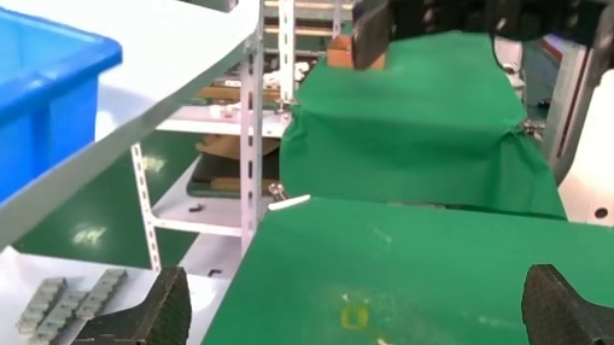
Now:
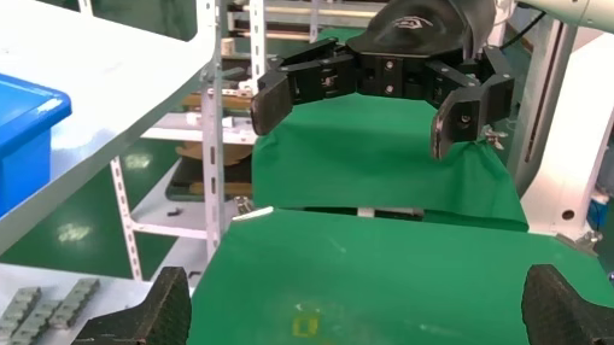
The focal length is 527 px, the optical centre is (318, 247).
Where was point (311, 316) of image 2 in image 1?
[360, 307]
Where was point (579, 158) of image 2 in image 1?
out of view
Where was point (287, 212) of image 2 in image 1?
[326, 201]
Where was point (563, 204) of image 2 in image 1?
[597, 202]
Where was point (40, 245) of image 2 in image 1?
[59, 242]
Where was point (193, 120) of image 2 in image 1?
[217, 113]
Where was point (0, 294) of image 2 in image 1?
[23, 285]
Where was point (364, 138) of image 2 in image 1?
[397, 129]
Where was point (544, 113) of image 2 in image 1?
[577, 110]
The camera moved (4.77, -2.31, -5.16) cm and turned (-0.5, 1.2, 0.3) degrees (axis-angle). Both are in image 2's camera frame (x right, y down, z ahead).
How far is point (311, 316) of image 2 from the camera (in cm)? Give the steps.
Same point in image 1: (360, 307)
Lens distortion: small
Corrected for the turn = (360, 307) rotated by (0.5, -1.2, -0.3) degrees = (349, 302)
Shift in x = 349 - 311 = 38 px
Pixels from centre = 349 - 318 = 31 px
Depth = (focal length * move right - pixels from centre * move ahead) / shift = (527 * 4.77 - 31 * (-5.16)) / 38 = (2513.79 - (-159.96)) / 38 = 2673.75 / 38 = 70.4 cm
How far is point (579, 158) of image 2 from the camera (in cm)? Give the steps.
Same point in image 1: out of view, so can't triangulate
Estimated depth ~ 183.9 cm
